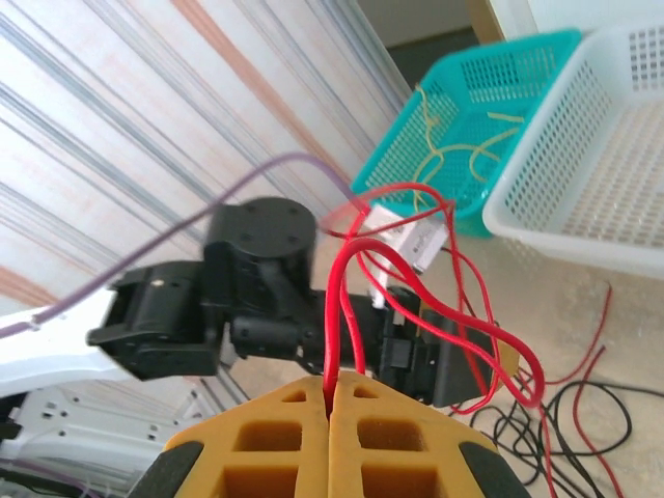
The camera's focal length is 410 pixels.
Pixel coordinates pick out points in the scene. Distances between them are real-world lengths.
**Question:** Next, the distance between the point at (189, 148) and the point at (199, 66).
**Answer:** 6 inches

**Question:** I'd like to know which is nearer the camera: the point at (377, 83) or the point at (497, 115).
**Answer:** The point at (497, 115), by the look of it.

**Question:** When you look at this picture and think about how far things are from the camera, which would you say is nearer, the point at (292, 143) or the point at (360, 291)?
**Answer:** The point at (360, 291) is closest.

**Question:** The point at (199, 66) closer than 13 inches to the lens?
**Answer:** No.

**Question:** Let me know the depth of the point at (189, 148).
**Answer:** That's 29 inches.

